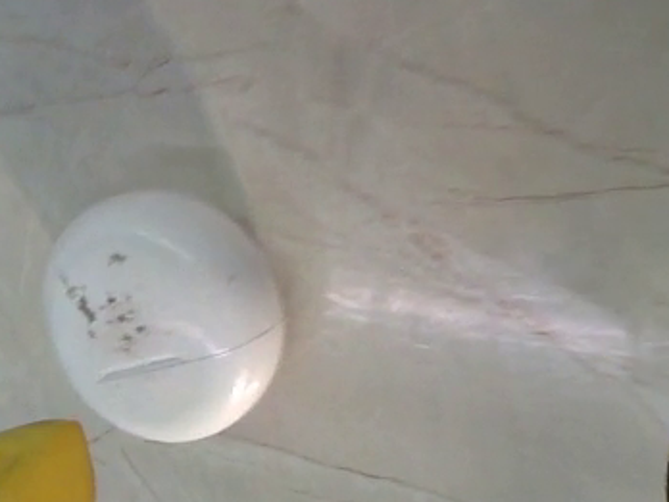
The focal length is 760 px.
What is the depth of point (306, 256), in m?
0.14
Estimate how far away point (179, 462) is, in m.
0.17
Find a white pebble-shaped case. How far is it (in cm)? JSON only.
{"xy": [166, 314], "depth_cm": 13.6}
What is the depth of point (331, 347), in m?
0.15
